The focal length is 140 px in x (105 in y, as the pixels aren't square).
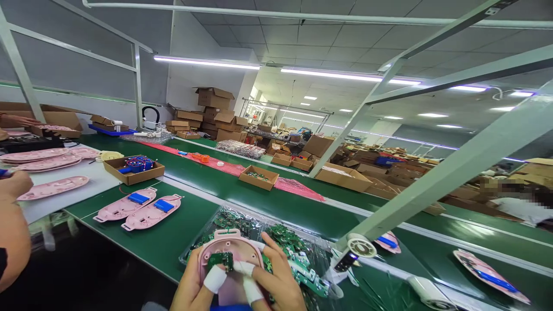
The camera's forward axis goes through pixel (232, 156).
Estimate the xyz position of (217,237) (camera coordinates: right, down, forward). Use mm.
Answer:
(-23, 166, 210)

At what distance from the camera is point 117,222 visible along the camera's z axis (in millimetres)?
429

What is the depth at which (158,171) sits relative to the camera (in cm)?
69.2

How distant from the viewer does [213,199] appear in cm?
60.7

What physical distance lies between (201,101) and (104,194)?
282.0 centimetres

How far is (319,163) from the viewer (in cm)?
109.8

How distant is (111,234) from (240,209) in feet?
1.412

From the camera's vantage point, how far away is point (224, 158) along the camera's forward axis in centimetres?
146.4

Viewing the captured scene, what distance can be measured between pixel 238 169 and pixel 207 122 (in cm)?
216.5

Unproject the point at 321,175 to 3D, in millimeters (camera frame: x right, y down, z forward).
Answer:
(749, 207, 1134)

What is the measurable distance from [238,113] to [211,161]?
338.9 centimetres

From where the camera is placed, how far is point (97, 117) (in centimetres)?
123.2

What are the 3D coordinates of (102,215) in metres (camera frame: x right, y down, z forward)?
(-0.415, 0.250, 0.437)

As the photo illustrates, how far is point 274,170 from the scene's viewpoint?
4.551ft

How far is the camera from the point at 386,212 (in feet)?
1.281

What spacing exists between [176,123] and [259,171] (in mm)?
1235

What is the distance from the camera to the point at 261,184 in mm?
799
